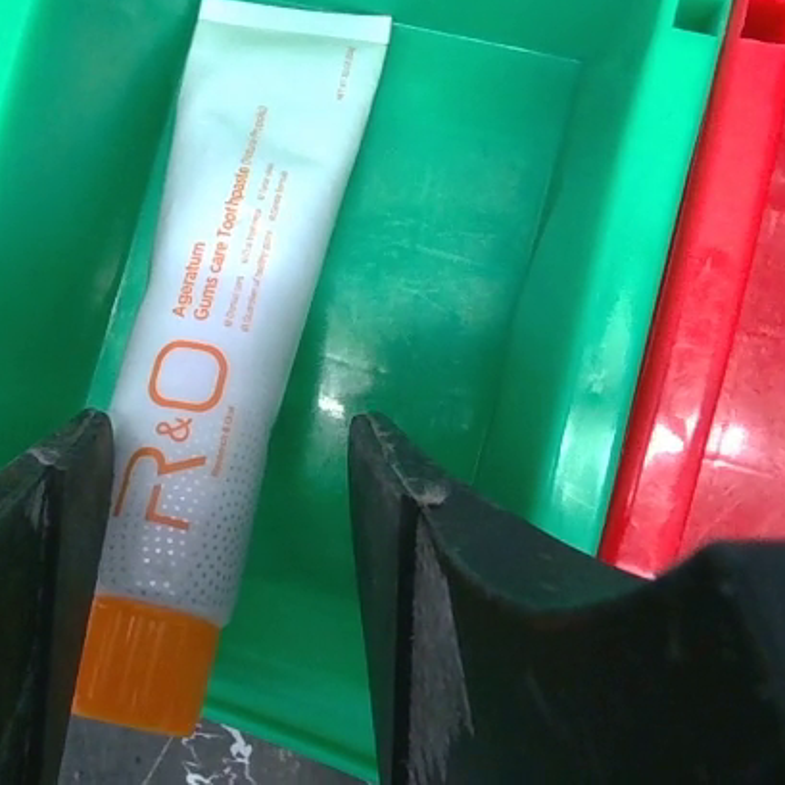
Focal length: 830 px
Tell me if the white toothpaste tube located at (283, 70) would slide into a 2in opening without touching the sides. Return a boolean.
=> True
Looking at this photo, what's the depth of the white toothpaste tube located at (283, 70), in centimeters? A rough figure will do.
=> 20cm.
